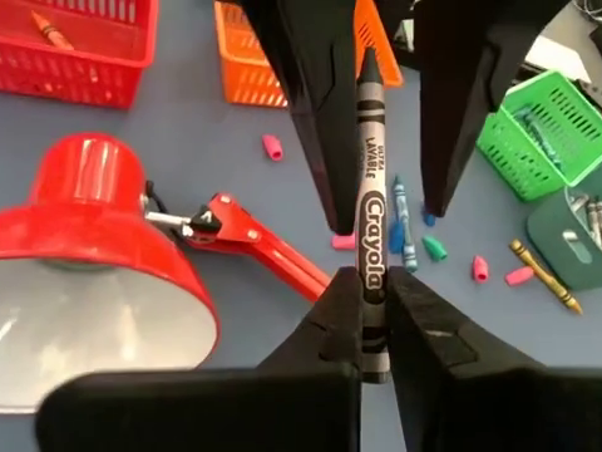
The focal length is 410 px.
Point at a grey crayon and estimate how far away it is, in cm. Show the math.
Location: (373, 205)
Edges: (368, 48), (374, 382)
Apparent size = √((374 - 368)² + (382 - 48)²) = 334 px
Actual size ≈ 8.8 cm
Distance from the camera = focal length × actual size / apparent size = 410 × 8.8 / 334 = 10.8 cm
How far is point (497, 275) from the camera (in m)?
0.363
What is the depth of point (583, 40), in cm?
281.9
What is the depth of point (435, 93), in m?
0.125
